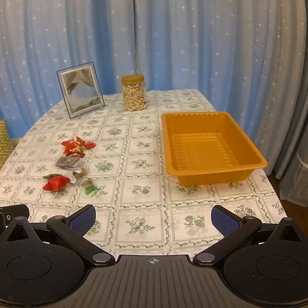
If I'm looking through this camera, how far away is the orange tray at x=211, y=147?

around 49.2 centimetres

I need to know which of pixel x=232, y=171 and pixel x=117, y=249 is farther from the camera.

pixel x=232, y=171

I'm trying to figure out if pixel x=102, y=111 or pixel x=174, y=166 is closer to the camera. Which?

pixel x=174, y=166

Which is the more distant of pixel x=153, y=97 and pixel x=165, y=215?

pixel x=153, y=97

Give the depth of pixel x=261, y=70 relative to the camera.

around 90.6 centimetres

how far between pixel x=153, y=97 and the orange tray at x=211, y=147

around 45.6 centimetres

